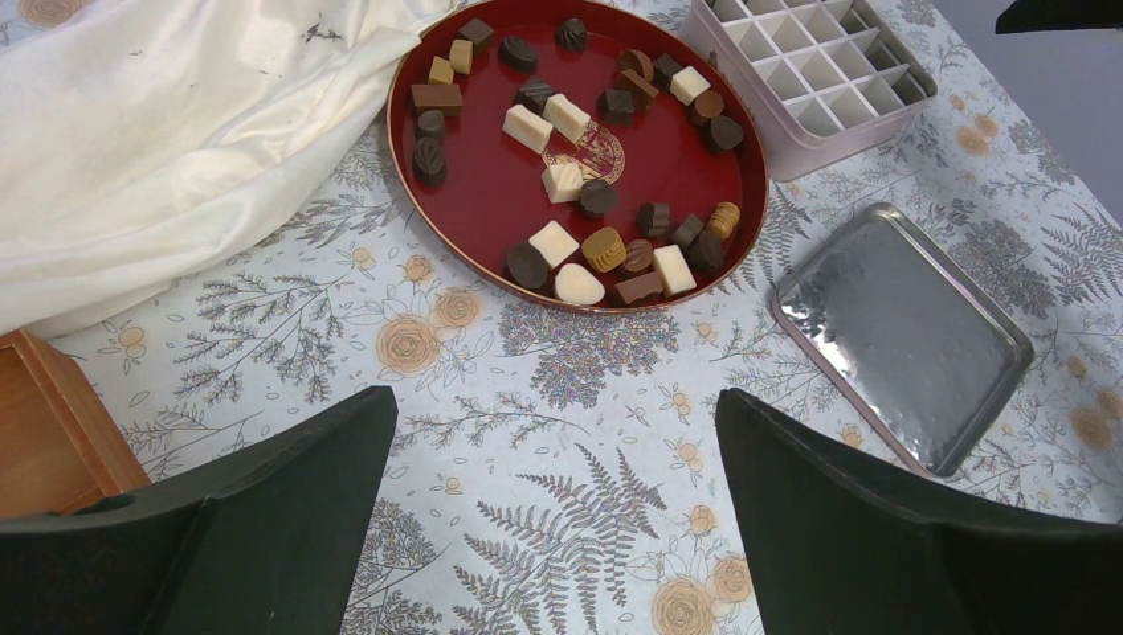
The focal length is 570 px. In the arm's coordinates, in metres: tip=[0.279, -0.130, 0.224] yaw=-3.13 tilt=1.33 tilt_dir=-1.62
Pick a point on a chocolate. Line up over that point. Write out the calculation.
Chocolate: at (517, 52)
Where the gripper would land: (480, 507)
Gap right in the image ≈ 0.005 m
Gap up in the image ≈ 0.355 m
Image right, in the arm's axes = (cos(yaw), sin(yaw)) = (cos(-3.13), sin(-3.13)) = (-1.000, -0.012)
Image up, in the arm's axes = (-sin(yaw), cos(yaw)) = (0.012, -1.000)
Move = gap right · image right + gap up · image up = 0.005 · (-1.000, -0.012) + 0.355 · (0.012, -1.000) = (-0.001, -0.355) m
New position = tip + move = (0.279, -0.130) + (-0.001, -0.355) = (0.278, -0.485) m
Length of the move = √((-0.001)² + (-0.355)²) = 0.355 m
Lined up already (within 0.02 m)? 0.355 ≥ 0.02, so no
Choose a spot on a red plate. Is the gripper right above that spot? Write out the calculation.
Red plate: at (485, 211)
Where the gripper would land: (480, 507)
Gap right in the image ≈ -0.011 m
Gap up in the image ≈ 0.205 m
Image right, in the arm's axes = (cos(yaw), sin(yaw)) = (cos(-3.13), sin(-3.13)) = (-1.000, -0.012)
Image up, in the arm's axes = (-sin(yaw), cos(yaw)) = (0.012, -1.000)
Move = gap right · image right + gap up · image up = -0.011 · (-1.000, -0.012) + 0.205 · (0.012, -1.000) = (0.013, -0.205) m
New position = tip + move = (0.279, -0.130) + (0.013, -0.205) = (0.292, -0.335) m
Length of the move = √(0.013² + (-0.205)²) = 0.205 m
Lined up (within 0.02 m)? 0.205 ≥ 0.02, so no
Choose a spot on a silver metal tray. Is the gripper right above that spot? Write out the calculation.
Silver metal tray: at (914, 343)
Where the gripper would land: (480, 507)
Gap right in the image ≈ 0.344 m
Gap up in the image ≈ 0.137 m
Image right, in the arm's axes = (cos(yaw), sin(yaw)) = (cos(-3.13), sin(-3.13)) = (-1.000, -0.012)
Image up, in the arm's axes = (-sin(yaw), cos(yaw)) = (0.012, -1.000)
Move = gap right · image right + gap up · image up = 0.344 · (-1.000, -0.012) + 0.137 · (0.012, -1.000) = (-0.342, -0.141) m
New position = tip + move = (0.279, -0.130) + (-0.342, -0.141) = (-0.063, -0.271) m
Length of the move = √((-0.342)² + (-0.141)²) = 0.370 m
Lined up (within 0.02 m)? 0.370 ≥ 0.02, so no
